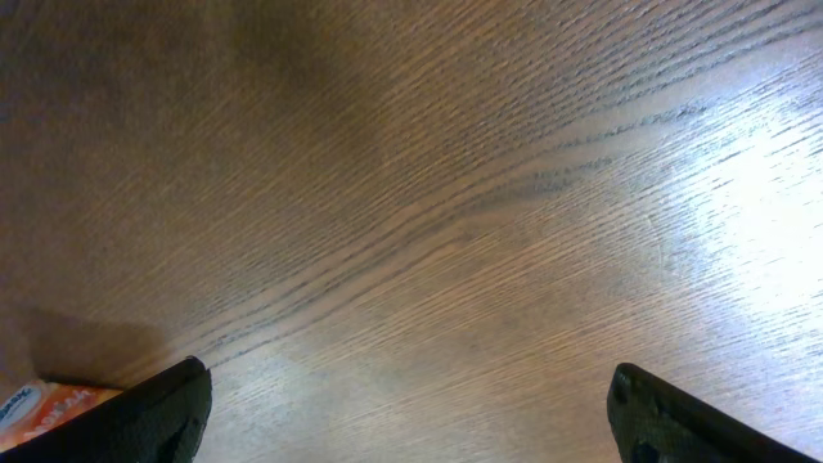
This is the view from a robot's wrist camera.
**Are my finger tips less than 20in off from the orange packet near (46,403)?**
yes

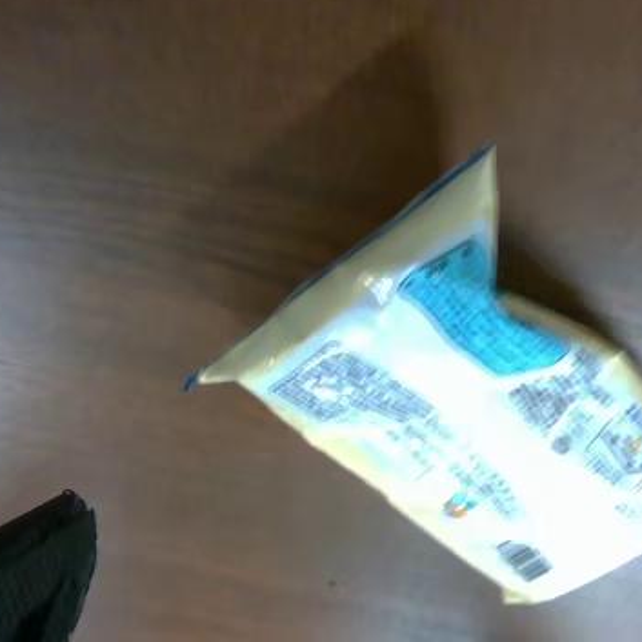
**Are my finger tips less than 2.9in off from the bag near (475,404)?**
no

